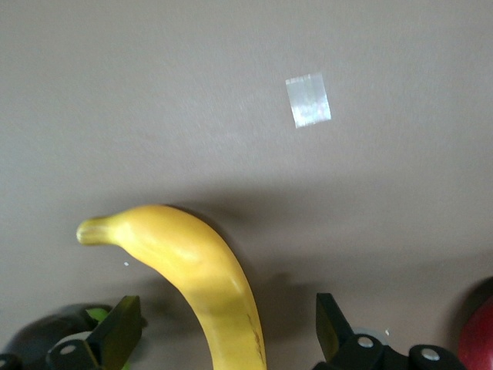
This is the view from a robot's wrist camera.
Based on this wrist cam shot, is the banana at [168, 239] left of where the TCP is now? yes
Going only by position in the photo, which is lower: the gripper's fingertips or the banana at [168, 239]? the gripper's fingertips
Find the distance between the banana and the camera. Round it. 17 cm
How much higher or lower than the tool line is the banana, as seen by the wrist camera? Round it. up: 3 cm
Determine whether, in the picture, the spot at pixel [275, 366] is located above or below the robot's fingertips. below
